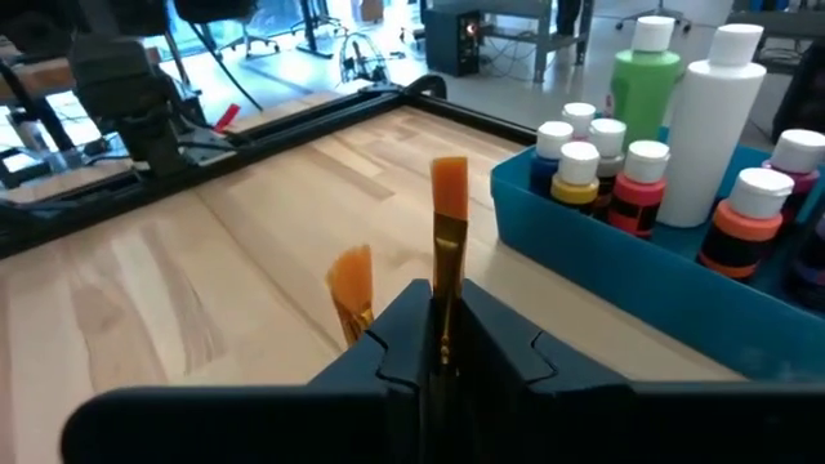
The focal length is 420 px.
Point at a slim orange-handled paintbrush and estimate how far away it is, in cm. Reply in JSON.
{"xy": [348, 276], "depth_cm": 12.3}
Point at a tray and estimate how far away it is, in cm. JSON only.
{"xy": [735, 320], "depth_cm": 24.1}
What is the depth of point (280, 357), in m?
0.30
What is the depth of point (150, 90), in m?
0.44
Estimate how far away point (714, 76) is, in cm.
30.2
